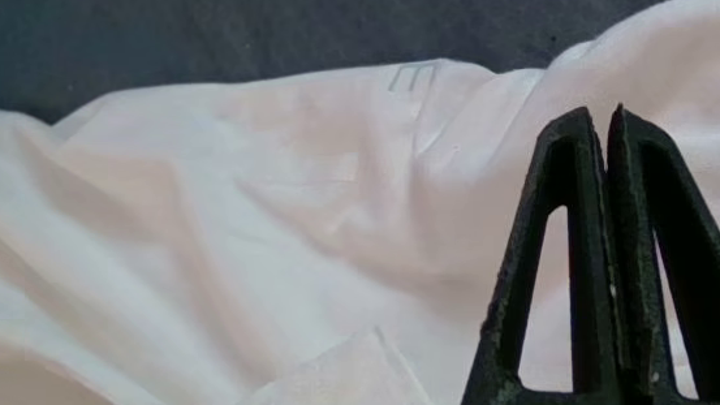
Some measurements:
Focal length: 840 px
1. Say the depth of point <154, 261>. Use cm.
29.4 centimetres
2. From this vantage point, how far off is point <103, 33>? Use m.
0.387 metres
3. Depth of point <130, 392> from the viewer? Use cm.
26.2 centimetres
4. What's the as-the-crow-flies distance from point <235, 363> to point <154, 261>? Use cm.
5.4 centimetres
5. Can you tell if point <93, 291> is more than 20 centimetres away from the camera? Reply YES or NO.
YES
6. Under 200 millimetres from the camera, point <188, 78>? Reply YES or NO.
NO
